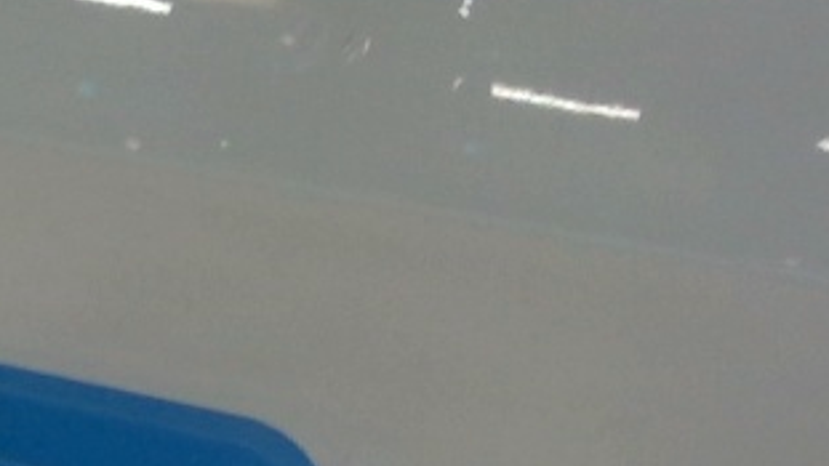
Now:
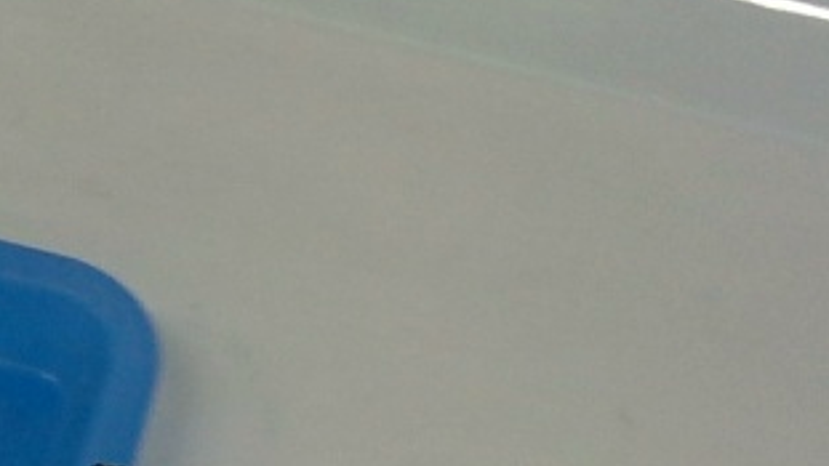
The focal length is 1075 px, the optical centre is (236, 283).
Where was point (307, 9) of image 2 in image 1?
[425, 200]
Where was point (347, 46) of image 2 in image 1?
[462, 230]
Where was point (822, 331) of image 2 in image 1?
out of view
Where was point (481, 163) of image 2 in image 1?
[588, 325]
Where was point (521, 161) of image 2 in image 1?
[624, 322]
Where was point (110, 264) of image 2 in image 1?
[273, 423]
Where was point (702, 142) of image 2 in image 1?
[793, 297]
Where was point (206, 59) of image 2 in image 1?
[341, 248]
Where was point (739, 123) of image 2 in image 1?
out of view
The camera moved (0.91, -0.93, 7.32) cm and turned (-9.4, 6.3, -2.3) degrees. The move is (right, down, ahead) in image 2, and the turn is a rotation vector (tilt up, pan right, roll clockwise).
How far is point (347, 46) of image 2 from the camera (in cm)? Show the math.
In image 1: (462, 230)
Lens distortion: small
Corrected for the turn = (462, 230) rotated by (9.4, -6.3, 2.3) degrees = (350, 59)
Parallax in y = 59 - 46 = 13 px
Pixels from centre = 59 - 283 = -224 px
Depth = (focal length × move down - pixels from centre × move ahead) / parallax = (1075 × (-0.93) - (-224) × 7.32) / 13 = (-999.75 - (-1639.68)) / 13 = 639.93 / 13 = 49.2 cm
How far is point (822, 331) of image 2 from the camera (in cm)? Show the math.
In image 1: out of view, so can't triangulate
Depth by eye ≈ 41.7 cm
